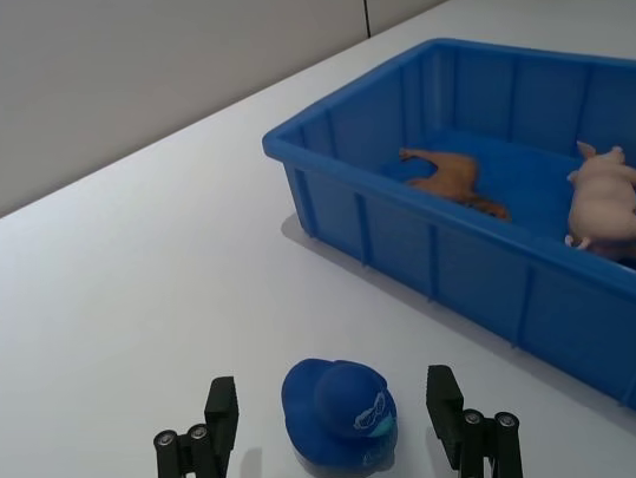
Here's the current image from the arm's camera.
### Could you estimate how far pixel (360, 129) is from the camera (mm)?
Roughly 316 millimeters.

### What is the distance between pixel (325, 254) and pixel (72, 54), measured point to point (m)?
Roughly 0.292 meters.

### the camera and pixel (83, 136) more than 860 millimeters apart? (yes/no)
No.

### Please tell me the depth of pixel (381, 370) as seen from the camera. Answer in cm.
Roughly 22.5 centimeters.

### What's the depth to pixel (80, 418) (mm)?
Roughly 233 millimeters.

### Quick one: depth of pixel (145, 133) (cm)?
Roughly 46.1 centimeters.

